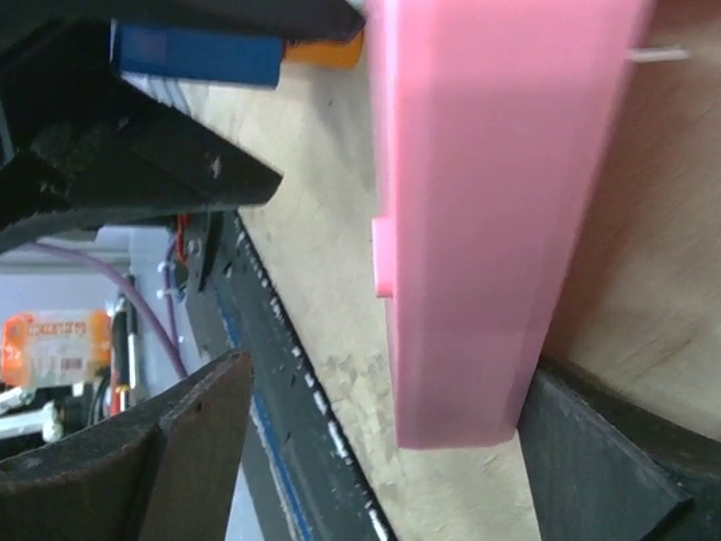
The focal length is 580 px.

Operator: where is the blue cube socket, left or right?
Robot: Left
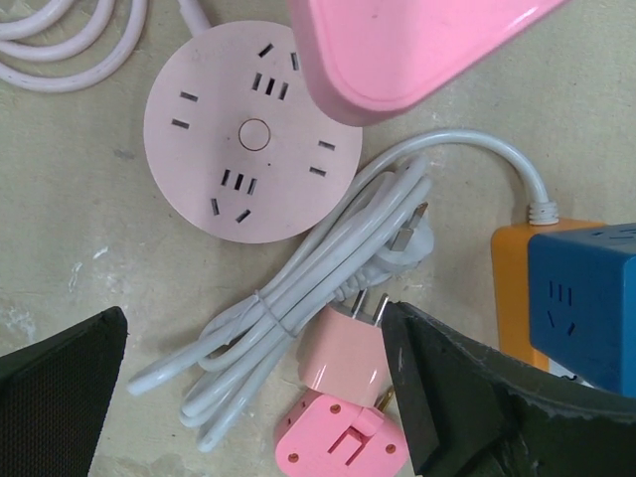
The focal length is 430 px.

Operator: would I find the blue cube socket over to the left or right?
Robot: Right
